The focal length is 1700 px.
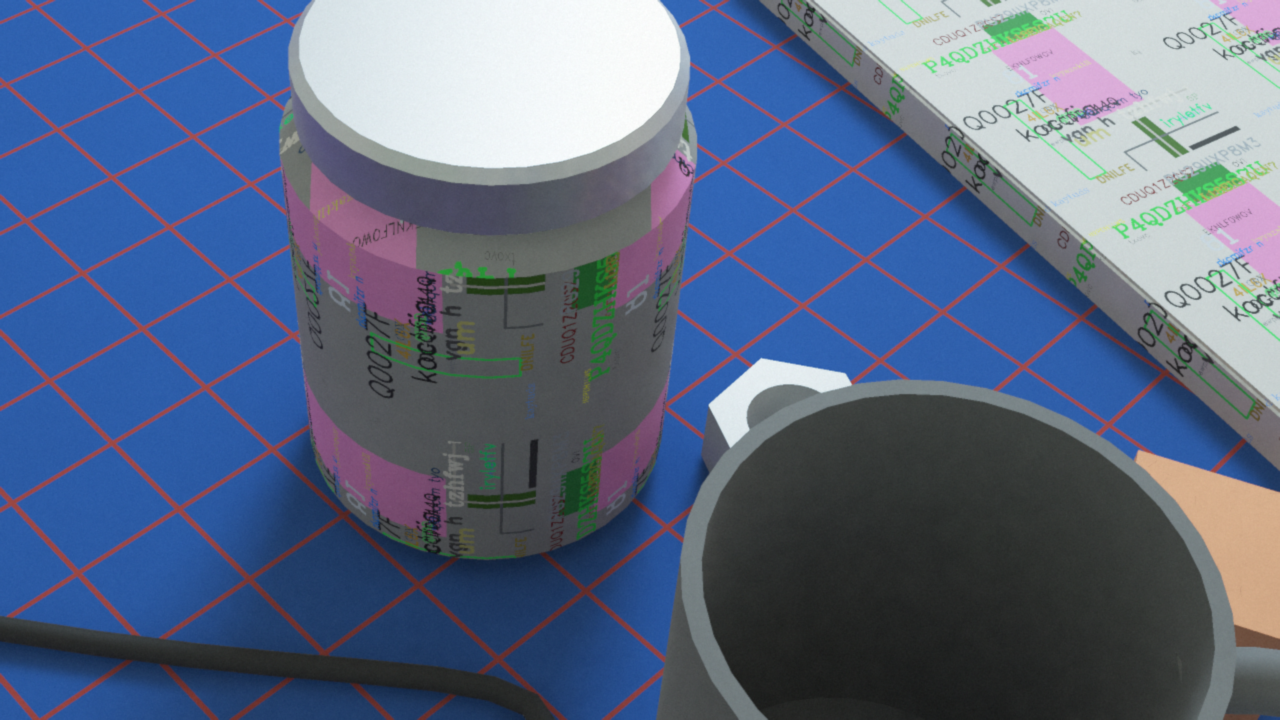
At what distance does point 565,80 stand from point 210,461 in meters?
0.127

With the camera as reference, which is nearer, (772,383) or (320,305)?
(320,305)

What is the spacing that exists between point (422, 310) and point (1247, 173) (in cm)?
24.1

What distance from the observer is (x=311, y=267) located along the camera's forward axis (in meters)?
0.304

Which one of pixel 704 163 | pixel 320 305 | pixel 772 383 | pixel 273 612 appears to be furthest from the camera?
pixel 704 163

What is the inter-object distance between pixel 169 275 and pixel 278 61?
0.084 metres

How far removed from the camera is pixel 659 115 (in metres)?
0.286

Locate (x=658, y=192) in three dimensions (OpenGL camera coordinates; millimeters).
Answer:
(3, 29, -297)

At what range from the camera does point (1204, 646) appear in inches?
9.45

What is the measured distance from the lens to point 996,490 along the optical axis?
0.276m

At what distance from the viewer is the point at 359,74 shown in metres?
0.287

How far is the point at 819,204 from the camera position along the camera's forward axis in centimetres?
43.2

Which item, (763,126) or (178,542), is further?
(763,126)

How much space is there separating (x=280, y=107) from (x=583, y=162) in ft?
0.621

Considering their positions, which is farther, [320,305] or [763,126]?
[763,126]

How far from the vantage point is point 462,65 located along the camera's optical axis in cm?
29.0

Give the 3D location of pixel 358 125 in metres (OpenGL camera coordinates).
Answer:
(-0.046, 0.038, -0.278)

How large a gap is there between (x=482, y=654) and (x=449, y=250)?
0.300 ft

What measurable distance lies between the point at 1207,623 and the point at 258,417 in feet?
0.692

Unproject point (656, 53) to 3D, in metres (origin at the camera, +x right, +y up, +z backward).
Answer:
(0.003, 0.054, -0.296)

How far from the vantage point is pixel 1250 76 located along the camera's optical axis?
460mm

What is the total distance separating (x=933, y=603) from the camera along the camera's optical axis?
0.990ft

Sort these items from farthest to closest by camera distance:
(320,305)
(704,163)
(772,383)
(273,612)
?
1. (704,163)
2. (772,383)
3. (273,612)
4. (320,305)
